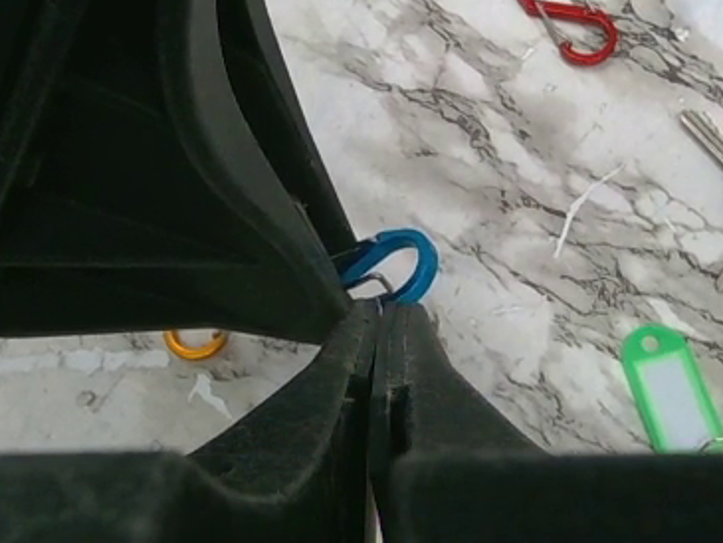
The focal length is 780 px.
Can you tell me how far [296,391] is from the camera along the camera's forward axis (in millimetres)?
100

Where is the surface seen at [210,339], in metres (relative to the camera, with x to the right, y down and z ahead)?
(-0.049, 0.022, 0.264)

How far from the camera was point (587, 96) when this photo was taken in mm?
279

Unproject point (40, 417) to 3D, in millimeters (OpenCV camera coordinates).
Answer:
(-104, 47, 265)

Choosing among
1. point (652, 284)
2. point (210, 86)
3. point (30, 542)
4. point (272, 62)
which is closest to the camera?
point (30, 542)

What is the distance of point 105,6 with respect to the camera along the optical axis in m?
0.097

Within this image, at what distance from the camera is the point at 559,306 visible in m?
0.257

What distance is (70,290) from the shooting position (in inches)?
5.91

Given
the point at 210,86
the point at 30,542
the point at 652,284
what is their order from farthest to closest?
the point at 652,284 > the point at 210,86 > the point at 30,542

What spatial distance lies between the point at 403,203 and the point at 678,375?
0.108m

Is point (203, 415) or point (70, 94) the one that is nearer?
point (70, 94)

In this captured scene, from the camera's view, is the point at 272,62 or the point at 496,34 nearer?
the point at 272,62

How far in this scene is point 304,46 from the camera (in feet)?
0.979

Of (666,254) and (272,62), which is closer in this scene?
(272,62)

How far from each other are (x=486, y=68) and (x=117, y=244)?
0.188 meters

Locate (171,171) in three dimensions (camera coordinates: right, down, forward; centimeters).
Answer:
(-3.1, -1.6, 12.8)

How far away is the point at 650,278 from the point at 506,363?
0.057 m

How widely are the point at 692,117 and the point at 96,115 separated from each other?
0.220 m

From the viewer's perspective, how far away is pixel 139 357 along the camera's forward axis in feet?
0.876

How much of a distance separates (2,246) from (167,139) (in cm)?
3.2

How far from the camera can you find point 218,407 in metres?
0.259

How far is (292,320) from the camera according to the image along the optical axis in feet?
0.560

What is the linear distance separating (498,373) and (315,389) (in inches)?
6.35
